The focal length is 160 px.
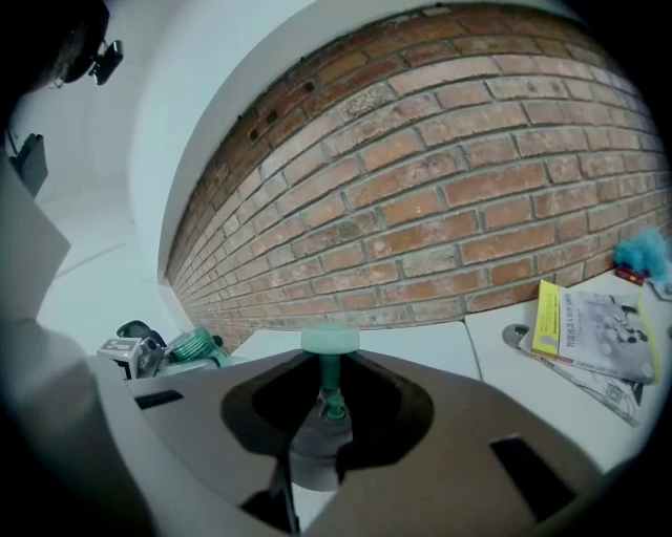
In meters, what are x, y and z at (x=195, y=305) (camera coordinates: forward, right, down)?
(1.159, -1.233, 0.295)

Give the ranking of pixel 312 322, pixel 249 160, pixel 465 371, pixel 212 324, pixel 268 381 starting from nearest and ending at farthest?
pixel 268 381
pixel 465 371
pixel 249 160
pixel 312 322
pixel 212 324

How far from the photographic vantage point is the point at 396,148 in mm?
237

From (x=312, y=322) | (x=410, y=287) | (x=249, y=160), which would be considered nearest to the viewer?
(x=410, y=287)

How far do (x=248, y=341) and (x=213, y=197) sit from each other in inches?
24.50

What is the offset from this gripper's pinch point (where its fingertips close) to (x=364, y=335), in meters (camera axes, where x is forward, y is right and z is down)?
(0.313, 0.098, 0.120)

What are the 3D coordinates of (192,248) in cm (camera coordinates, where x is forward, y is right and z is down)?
(74.0, -81.0, -14.7)

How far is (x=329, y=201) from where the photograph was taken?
33.5 centimetres

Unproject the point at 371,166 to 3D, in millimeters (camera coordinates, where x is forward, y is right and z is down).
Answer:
(270, 76, -209)

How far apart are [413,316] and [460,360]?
0.15m

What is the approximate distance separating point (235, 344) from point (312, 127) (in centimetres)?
131.0

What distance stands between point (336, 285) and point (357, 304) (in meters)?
0.07

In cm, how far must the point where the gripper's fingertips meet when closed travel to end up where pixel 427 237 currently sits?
28.8

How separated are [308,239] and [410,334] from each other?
0.35 m

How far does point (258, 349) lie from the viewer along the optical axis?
54.5 centimetres

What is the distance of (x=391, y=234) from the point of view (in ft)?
1.01

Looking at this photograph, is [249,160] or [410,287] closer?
[410,287]

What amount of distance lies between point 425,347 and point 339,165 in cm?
42.8

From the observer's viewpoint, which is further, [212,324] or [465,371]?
[212,324]

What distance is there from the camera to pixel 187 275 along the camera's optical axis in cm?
96.3

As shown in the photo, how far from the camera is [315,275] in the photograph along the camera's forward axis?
43.1 cm

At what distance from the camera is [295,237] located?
411mm

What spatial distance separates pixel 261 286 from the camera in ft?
1.84

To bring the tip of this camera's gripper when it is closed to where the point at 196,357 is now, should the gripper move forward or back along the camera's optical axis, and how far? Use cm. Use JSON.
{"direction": "forward", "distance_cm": 6.7}

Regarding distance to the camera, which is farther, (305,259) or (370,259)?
(305,259)

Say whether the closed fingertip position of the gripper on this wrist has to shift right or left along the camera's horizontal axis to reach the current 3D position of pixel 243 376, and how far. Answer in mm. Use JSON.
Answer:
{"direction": "left", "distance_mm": 36}

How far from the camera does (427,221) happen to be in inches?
10.58
